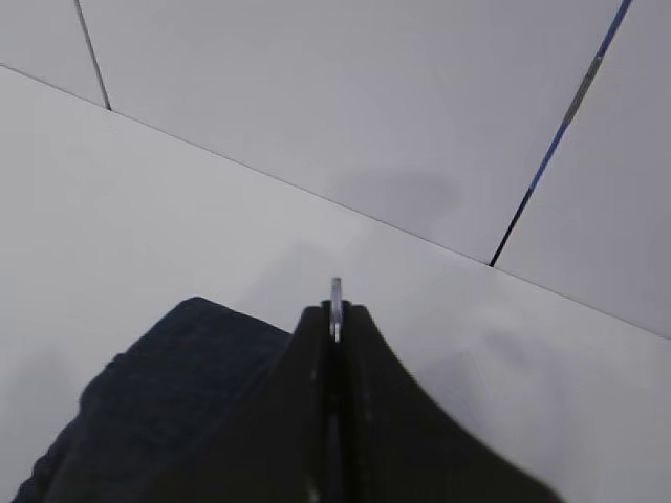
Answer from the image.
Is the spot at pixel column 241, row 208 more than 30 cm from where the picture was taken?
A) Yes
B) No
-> A
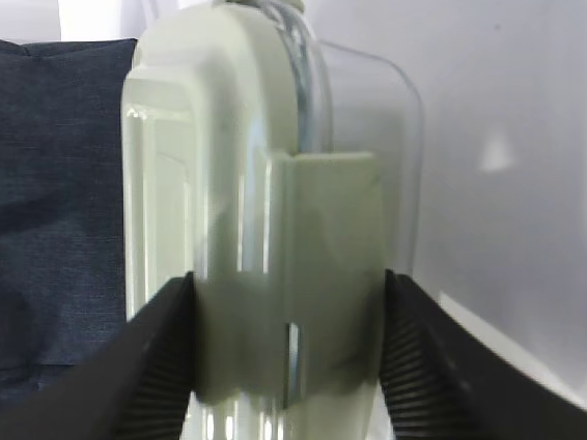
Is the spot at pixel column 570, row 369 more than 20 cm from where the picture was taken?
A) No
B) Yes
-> A
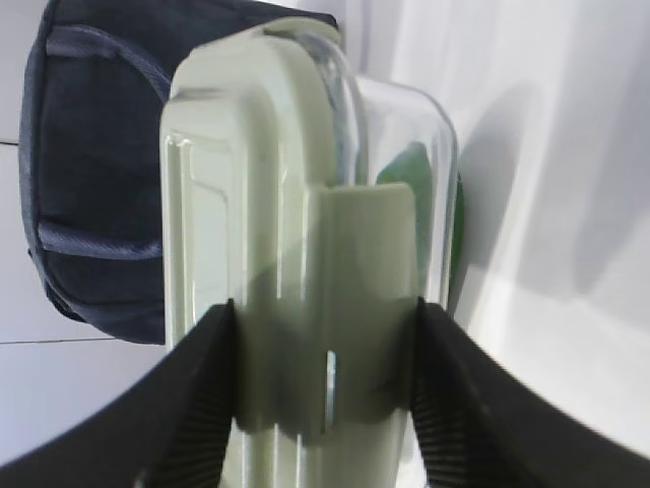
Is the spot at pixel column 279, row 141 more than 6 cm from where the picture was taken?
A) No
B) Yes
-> B
